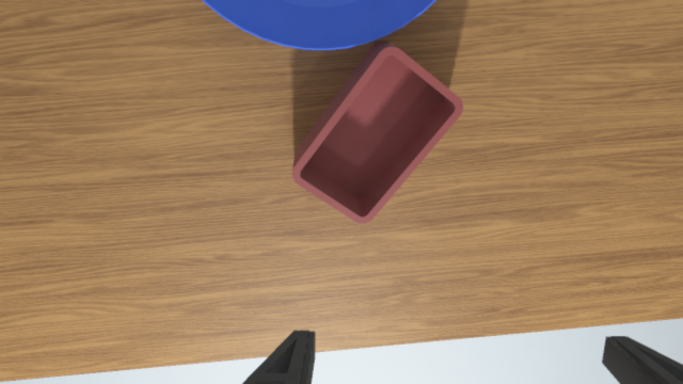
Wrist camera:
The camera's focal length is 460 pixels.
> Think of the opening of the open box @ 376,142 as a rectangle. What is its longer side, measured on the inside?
13.0 cm.
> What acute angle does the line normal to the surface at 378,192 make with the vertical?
89 deg.
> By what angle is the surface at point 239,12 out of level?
42 deg.
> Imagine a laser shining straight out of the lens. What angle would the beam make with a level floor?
66 deg.
